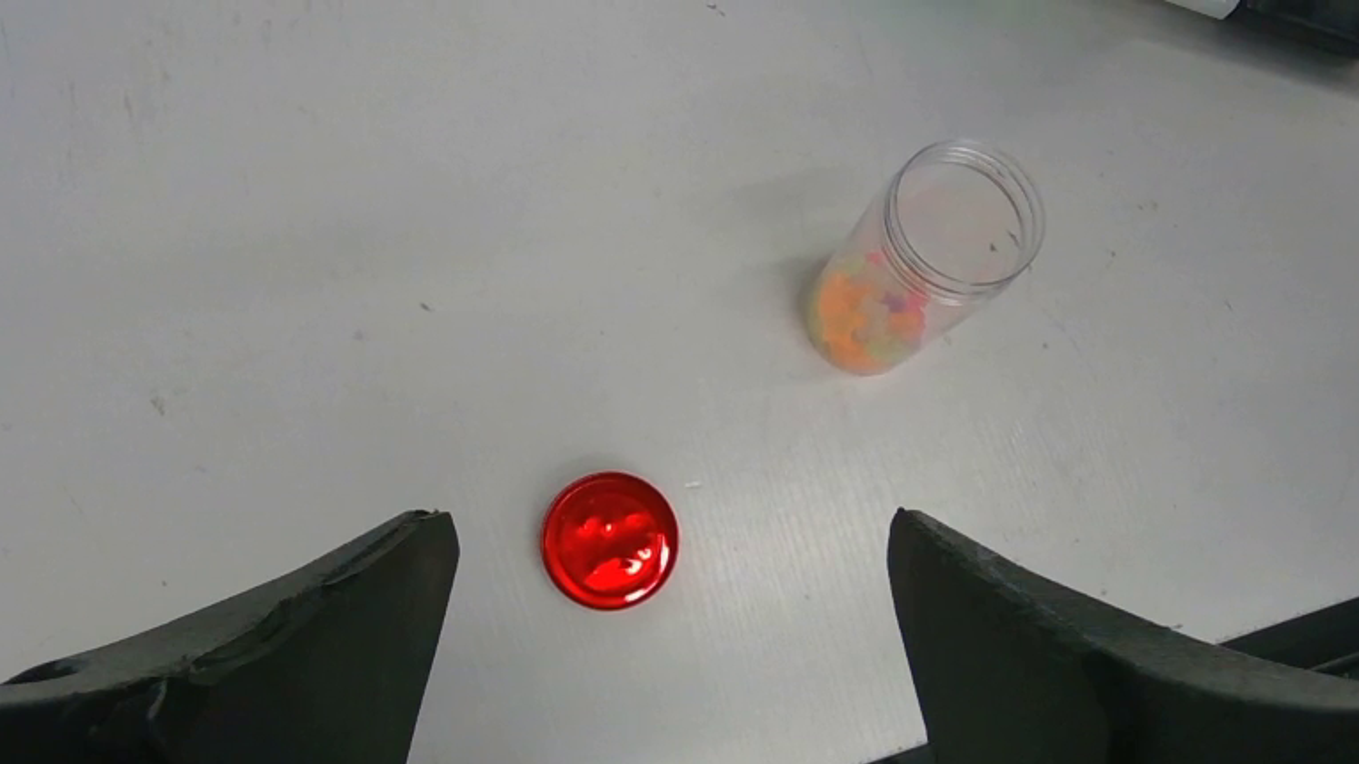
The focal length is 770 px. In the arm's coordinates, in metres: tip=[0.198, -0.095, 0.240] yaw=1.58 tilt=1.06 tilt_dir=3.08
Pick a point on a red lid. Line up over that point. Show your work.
Red lid: pixel (610, 541)
Going straight down, the gripper lands at: (616, 554)
Gap right in the image: about -0.003 m
Gap up in the image: about 0.006 m
Image right, in the arm's axes = (cos(yaw), sin(yaw)) = (cos(1.58), sin(1.58)) = (-0.009, 1.000)
Image up, in the arm's axes = (-sin(yaw), cos(yaw)) = (-1.000, -0.009)
Move = gap right * image right + gap up * image up = -0.003 * (-0.009, 1.000) + 0.006 * (-1.000, -0.009) = (-0.006, -0.003) m
Goal = tip + move = (0.198, -0.095) + (-0.006, -0.003) = (0.192, -0.098) m
Length of the move = sqrt((-0.006)^2 + (-0.003)^2) = 0.007 m
Already lined up (within 0.02 m)? 0.007 < 0.02, so yes
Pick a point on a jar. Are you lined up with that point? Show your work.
Jar: pixel (944, 240)
Going straight down, the gripper lands at: (616, 554)
Gap right in the image: about 0.120 m
Gap up in the image: about 0.118 m
Image right, in the arm's axes = (cos(yaw), sin(yaw)) = (cos(1.58), sin(1.58)) = (-0.009, 1.000)
Image up, in the arm's axes = (-sin(yaw), cos(yaw)) = (-1.000, -0.009)
Move = gap right * image right + gap up * image up = 0.120 * (-0.009, 1.000) + 0.118 * (-1.000, -0.009) = (-0.119, 0.119) m
Goal = tip + move = (0.198, -0.095) + (-0.119, 0.119) = (0.079, 0.024) m
Length of the move = sqrt((-0.119)^2 + 0.119^2) = 0.168 m
Lined up (within 0.02 m)? 0.168 >= 0.02, so no
